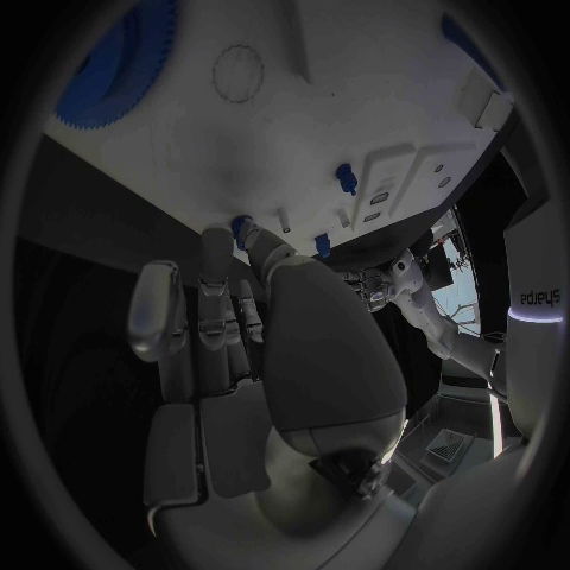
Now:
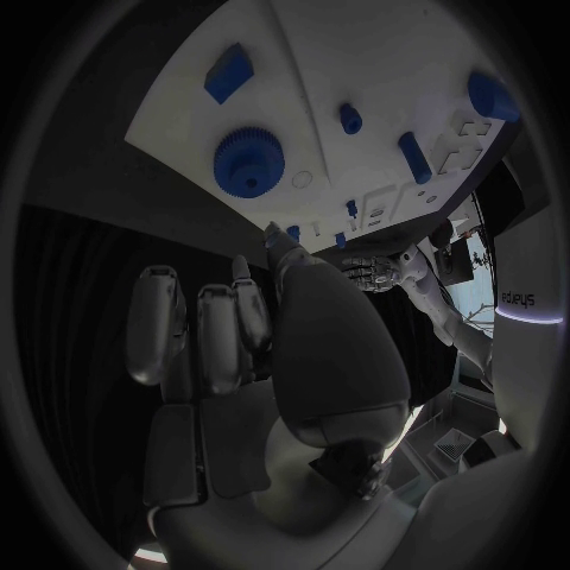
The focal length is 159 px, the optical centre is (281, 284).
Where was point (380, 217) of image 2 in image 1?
[382, 207]
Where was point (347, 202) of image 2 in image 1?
[338, 168]
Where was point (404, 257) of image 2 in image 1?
[398, 266]
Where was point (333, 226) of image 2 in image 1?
[313, 219]
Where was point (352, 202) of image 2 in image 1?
[346, 167]
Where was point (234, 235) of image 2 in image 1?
[145, 239]
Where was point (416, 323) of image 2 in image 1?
[398, 336]
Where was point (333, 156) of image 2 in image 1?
out of view
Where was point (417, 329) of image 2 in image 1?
[400, 342]
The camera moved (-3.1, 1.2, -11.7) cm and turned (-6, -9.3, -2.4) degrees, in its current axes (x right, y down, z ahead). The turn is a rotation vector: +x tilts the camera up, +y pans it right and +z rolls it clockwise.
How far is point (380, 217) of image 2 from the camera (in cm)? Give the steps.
Same point in image 1: (382, 207)
Lens distortion: too large to triangulate
Depth ≈ 25.4 cm
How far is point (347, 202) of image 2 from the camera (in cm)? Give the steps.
Same point in image 1: (338, 168)
Lens distortion: too large to triangulate
Depth ≈ 21.3 cm
